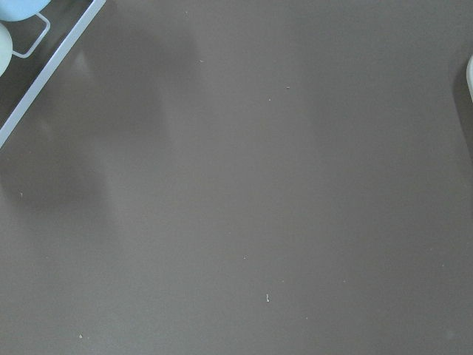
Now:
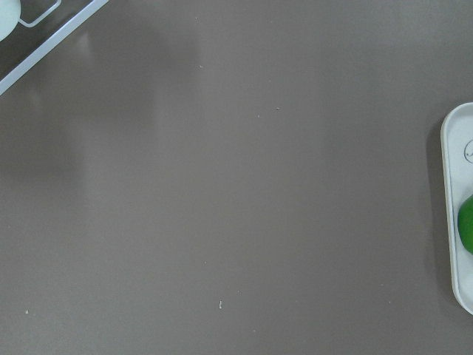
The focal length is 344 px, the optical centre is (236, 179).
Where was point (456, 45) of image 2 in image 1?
out of view
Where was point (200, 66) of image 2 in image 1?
[201, 60]
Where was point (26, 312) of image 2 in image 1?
[80, 337]
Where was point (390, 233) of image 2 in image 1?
[431, 194]
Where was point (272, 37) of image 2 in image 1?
[268, 14]
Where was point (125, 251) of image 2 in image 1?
[162, 261]
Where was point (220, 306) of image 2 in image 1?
[268, 299]
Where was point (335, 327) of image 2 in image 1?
[390, 300]
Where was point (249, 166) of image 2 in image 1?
[270, 153]
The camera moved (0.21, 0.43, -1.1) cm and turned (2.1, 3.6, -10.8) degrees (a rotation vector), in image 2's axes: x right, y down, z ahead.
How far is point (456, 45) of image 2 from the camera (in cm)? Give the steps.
Match in image 1: out of view, so can't triangulate
Estimated depth ≈ 37.4 cm
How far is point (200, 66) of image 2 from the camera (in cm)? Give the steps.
Match in image 1: (201, 60)
Lens distortion: small
Without the rotation = (201, 60) rotated by (-2.1, -3.6, 10.8) degrees = (201, 67)
Disparity in x = 201 - 200 = 1 px, too small to triangulate
Estimated depth ≈ 35.5 cm
